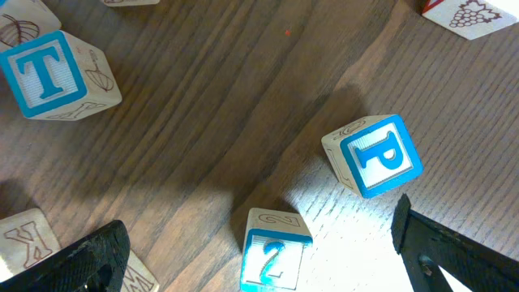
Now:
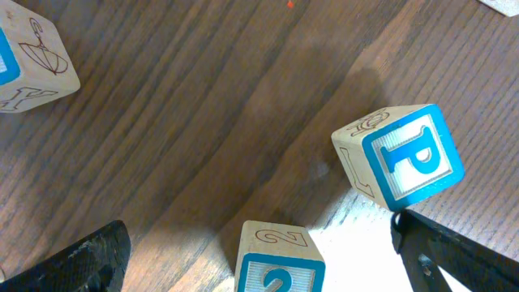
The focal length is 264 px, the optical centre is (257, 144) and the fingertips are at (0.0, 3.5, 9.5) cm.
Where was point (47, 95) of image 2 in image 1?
[98, 107]
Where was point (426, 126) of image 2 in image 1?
[391, 131]
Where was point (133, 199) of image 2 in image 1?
[161, 189]
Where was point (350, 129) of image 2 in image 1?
[335, 134]
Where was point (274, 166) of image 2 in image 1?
[275, 163]
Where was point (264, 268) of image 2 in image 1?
[265, 241]
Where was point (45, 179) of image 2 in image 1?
[94, 173]
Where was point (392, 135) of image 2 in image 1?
[364, 139]
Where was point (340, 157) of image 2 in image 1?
[328, 157]
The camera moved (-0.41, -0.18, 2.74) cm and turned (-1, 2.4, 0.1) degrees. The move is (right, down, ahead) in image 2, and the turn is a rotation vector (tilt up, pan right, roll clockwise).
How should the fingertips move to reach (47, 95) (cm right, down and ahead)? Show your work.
In image 1: (98, 107)
Lens distortion: small
With the camera's turn undone = (98, 107) rotated by (1, -2.4, -0.1) degrees = (82, 102)
Disparity in x = 82 - 47 = 35 px
Pixels from centre = 82 - 257 = -175 px
Depth = (focal length × move right - pixels from centre × move ahead) / disparity = (264 × (-0.41) - (-175) × 2.74) / 35 = (-108.24 - (-479.5)) / 35 = 371.26 / 35 = 10.6 cm
Right of the camera = (x - centre x) × depth / focal length = (47 - 257) × 10.6 / 264 = -8.4 cm
Down from the camera = (y - centre y) × depth / focal length = (95 - 144) × 10.6 / 264 = -2.0 cm
Offset = (right, down, depth) - fingertips = (-8.4, -2.0, 10.6) - (0.0, 3.5, 9.5) = (-8.4, -5.5, 1.1) cm
Would closing now pinch that exact spot? no
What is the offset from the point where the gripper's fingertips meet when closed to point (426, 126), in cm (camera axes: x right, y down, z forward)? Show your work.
In image 1: (391, 131)
Lens distortion: small
With the camera's turn undone = (391, 131) rotated by (1, -2.4, -0.1) degrees = (377, 126)
Disparity in x = 377 - 426 = -49 px
Pixels from centre = 377 - 257 = 120 px
Depth = (focal length × move right - pixels from centre × move ahead) / disparity = (264 × (-0.41) - 120 × 2.74) / (-49) = (-108.24 - 328.8) / (-49) = -437.04 / (-49) = 8.9 cm
Right of the camera = (x - centre x) × depth / focal length = (426 - 257) × 8.9 / 264 = 5.7 cm
Down from the camera = (y - centre y) × depth / focal length = (126 - 144) × 8.9 / 264 = -0.6 cm
Offset = (right, down, depth) - fingertips = (5.7, -0.6, 8.9) - (0.0, 3.5, 9.5) = (5.7, -4.1, -0.6) cm
Would closing now pinch that exact spot? no
